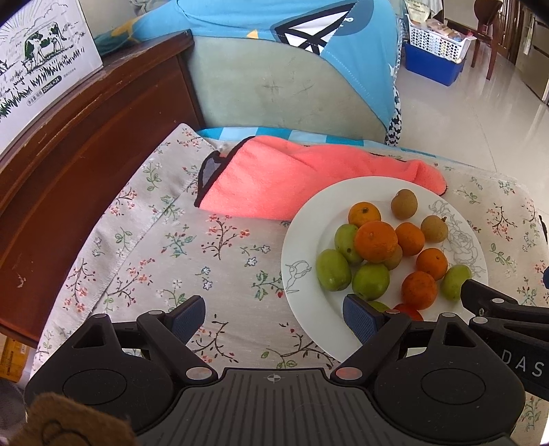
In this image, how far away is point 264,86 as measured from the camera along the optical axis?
33.2 cm

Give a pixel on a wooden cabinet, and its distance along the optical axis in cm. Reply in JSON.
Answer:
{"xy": [69, 144], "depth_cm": 19.5}

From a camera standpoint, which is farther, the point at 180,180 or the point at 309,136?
the point at 309,136

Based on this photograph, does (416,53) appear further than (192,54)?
Yes

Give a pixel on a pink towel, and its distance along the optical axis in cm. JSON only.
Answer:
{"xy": [292, 178], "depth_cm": 26.6}

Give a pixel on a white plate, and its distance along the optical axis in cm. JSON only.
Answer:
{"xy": [299, 271], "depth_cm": 21.4}

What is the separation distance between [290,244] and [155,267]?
145mm

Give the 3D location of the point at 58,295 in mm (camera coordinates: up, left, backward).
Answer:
(-65, 246, -208)

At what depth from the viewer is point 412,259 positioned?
0.216m

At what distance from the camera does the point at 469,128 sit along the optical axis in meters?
0.856

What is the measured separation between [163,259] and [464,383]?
0.270 metres

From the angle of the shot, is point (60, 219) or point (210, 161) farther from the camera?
point (210, 161)

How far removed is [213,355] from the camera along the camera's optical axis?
19.4 centimetres

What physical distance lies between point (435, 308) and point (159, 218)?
1.037 ft

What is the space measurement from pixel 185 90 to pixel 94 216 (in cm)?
24.0

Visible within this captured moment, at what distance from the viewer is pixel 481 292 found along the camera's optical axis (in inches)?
4.29

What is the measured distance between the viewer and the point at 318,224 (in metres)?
0.240

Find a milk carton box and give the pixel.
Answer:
[38, 58]

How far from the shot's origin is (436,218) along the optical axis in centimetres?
21.0

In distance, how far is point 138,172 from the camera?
29.4cm

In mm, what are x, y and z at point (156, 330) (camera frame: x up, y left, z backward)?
(-33, 42, -80)
